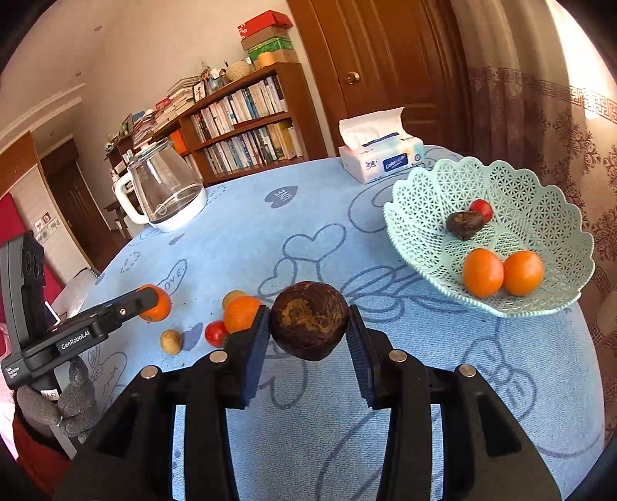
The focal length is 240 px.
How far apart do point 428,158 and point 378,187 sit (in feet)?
0.436

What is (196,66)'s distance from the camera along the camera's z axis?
1.064m

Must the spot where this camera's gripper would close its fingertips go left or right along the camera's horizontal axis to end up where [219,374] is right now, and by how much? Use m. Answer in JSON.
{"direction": "left", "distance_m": 0.031}

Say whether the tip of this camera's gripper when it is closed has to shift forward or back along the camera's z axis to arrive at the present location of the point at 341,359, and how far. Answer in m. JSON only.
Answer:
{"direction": "forward", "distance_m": 0.035}

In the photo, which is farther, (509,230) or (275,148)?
(275,148)

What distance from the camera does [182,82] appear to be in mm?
1018

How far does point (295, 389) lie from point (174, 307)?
0.649 ft

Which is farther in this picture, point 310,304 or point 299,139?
point 299,139

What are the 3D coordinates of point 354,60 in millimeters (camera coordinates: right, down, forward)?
(240, -953, 871)

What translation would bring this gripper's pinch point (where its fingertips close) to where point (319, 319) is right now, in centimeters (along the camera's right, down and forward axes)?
(0.5, -0.6, -2.3)

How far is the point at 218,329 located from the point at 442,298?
19.7cm

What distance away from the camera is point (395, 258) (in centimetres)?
22.3

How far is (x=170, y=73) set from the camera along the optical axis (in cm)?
114.6

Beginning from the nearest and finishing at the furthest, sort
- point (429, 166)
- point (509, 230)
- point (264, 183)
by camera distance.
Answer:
1. point (509, 230)
2. point (429, 166)
3. point (264, 183)

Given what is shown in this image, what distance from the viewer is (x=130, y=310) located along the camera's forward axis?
0.491 ft

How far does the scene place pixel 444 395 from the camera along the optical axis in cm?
6.1

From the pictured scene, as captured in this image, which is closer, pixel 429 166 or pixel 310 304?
pixel 310 304

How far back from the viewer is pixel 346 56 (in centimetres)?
87.3

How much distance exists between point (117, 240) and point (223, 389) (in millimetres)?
3980

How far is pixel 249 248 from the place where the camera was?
31.0 centimetres

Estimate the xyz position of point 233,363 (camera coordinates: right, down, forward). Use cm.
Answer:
(-2.7, 4.0, 7.6)

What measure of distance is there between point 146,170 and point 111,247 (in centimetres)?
346.8

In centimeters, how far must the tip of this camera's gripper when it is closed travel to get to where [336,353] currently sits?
6.1

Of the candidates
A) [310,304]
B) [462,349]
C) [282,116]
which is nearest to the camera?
[310,304]

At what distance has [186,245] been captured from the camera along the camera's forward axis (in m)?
0.369

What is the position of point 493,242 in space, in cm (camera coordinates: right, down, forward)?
(19.2, -1.0, 18.8)

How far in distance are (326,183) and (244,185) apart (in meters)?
0.204
